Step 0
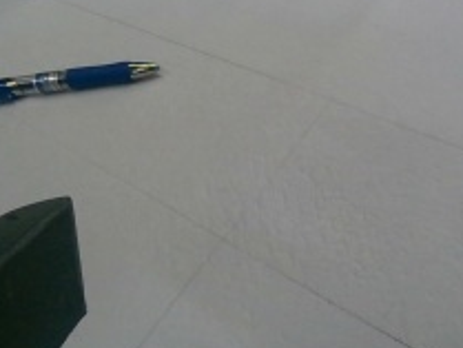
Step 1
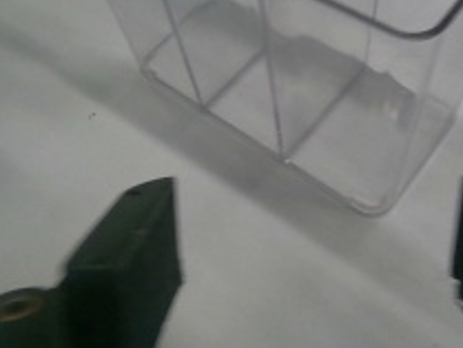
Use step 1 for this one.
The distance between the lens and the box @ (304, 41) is 12 cm.
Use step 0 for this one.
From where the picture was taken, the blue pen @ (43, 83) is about 29 cm away.
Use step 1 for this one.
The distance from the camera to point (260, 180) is 18 cm.
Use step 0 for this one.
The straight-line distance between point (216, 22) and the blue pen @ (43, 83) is 11 cm.
